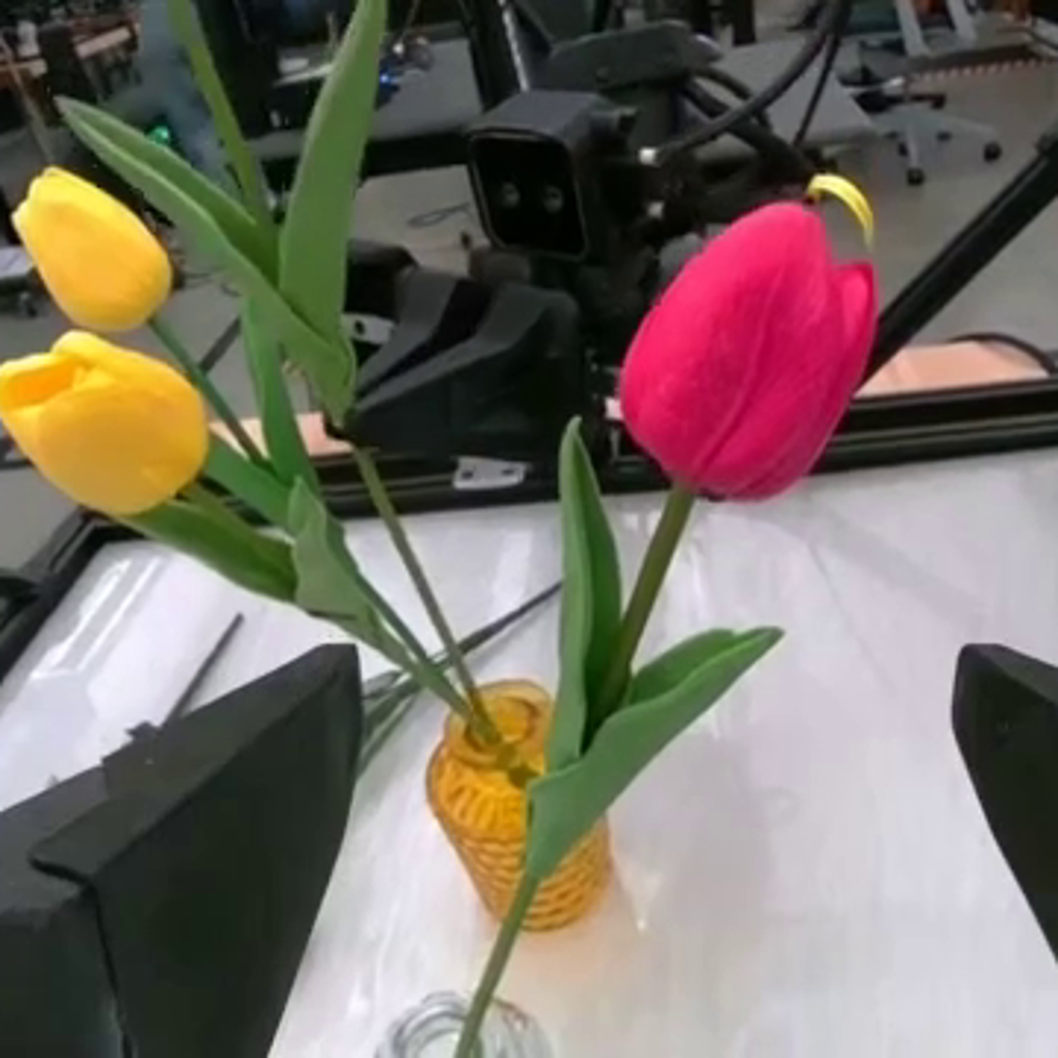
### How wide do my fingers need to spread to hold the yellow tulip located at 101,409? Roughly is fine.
4 cm

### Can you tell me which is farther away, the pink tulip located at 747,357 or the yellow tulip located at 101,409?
The yellow tulip

